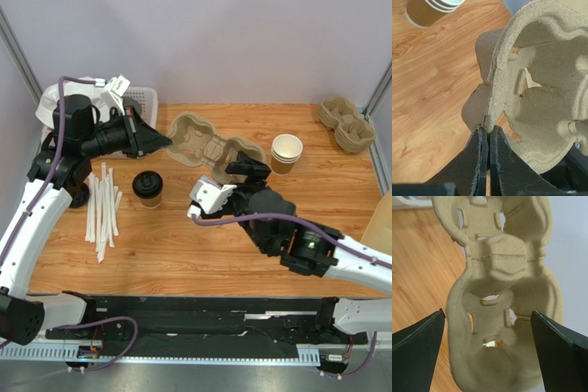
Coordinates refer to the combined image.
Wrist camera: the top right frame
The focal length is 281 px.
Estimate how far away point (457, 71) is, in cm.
62.6
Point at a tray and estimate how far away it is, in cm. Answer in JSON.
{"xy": [548, 87], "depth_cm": 20.1}
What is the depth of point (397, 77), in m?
0.525
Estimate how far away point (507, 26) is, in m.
0.130
